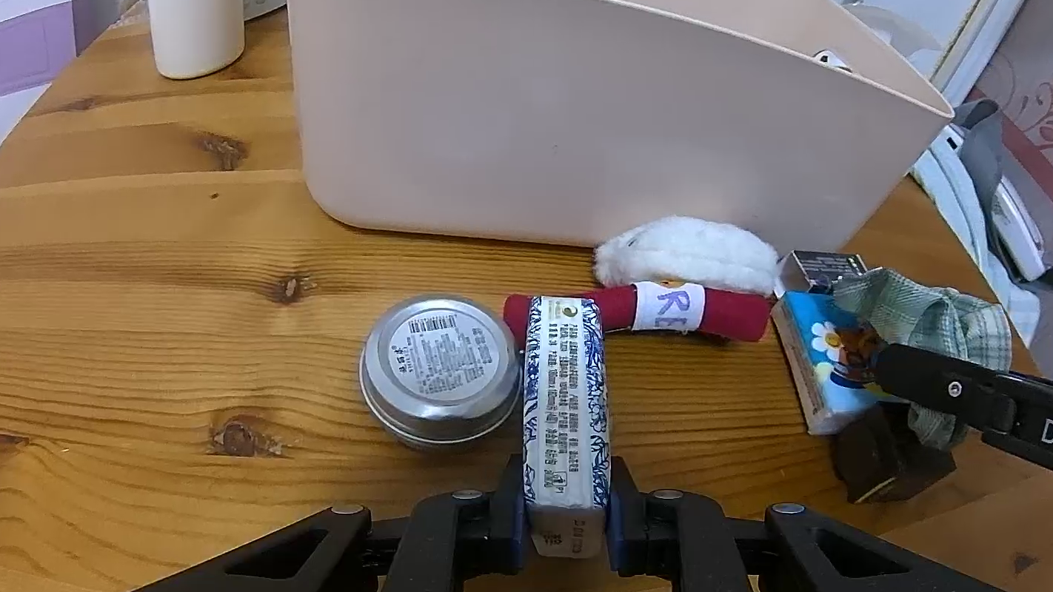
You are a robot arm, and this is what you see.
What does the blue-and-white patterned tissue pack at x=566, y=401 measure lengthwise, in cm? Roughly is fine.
7 centimetres
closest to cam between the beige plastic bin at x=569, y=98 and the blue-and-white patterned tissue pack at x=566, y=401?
the blue-and-white patterned tissue pack
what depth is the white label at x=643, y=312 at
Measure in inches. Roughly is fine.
7 inches
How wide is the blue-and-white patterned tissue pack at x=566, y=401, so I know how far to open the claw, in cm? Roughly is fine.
2 centimetres
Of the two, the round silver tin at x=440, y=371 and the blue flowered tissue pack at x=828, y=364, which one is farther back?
the blue flowered tissue pack
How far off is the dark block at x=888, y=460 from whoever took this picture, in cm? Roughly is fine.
18 centimetres
